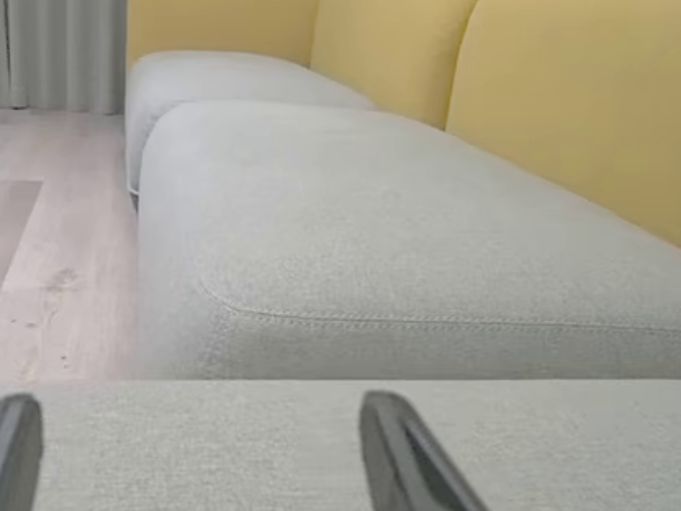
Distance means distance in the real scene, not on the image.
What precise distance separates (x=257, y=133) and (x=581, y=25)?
0.500m

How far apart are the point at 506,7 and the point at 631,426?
124.7 cm

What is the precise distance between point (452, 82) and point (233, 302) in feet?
3.985

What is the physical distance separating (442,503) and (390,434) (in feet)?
0.045

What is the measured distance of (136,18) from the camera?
9.620 feet

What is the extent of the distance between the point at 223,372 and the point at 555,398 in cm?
27.2

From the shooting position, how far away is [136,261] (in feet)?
5.670

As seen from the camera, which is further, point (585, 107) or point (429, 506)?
point (585, 107)

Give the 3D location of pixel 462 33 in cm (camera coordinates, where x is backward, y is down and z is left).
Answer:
(-174.4, -44.2, -23.5)

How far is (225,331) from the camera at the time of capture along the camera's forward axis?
0.639m

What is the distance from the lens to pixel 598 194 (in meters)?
1.184

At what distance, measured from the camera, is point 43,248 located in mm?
1732

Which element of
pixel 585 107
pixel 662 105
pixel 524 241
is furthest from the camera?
pixel 585 107

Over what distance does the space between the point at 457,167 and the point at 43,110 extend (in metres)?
2.731

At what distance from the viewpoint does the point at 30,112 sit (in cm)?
337.8

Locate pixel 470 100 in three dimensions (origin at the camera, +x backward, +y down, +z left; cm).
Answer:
(-163.8, -29.0, -23.8)

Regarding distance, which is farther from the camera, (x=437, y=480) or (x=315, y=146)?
(x=315, y=146)

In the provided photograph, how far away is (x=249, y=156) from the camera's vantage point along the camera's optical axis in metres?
1.064

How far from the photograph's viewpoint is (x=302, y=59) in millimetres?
2873

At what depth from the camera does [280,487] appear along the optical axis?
315mm

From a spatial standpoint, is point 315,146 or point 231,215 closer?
point 231,215

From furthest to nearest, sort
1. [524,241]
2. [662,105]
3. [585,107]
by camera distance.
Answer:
1. [585,107]
2. [662,105]
3. [524,241]

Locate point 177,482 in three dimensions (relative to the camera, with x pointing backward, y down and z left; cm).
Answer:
(-30.8, 9.1, 6.4)
